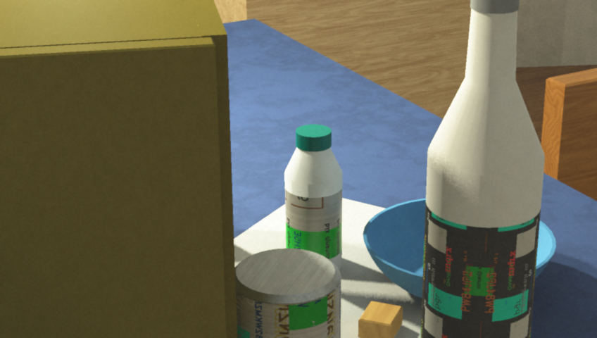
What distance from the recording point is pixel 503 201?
731mm

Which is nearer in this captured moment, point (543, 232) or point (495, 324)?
point (495, 324)

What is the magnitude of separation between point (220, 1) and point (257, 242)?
5.815 ft

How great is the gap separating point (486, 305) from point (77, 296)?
28.2 centimetres

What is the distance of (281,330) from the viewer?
0.743 metres

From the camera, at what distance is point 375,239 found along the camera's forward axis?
38.75 inches

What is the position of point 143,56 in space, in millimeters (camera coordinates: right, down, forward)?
(-77, -55, 569)

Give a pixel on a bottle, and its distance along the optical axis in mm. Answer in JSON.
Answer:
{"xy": [314, 195], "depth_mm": 961}

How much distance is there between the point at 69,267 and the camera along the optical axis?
60.7cm

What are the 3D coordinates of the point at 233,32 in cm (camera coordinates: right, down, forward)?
(-9.5, -19.9, 168.5)

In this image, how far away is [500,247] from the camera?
743mm

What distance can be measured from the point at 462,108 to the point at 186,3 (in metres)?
0.195

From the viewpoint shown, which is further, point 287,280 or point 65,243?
point 287,280

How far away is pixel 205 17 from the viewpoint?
24.26 inches

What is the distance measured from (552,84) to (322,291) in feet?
4.274

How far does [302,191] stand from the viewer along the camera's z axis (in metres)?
0.962

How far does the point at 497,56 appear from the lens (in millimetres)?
716

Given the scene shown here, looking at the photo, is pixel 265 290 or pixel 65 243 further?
pixel 265 290
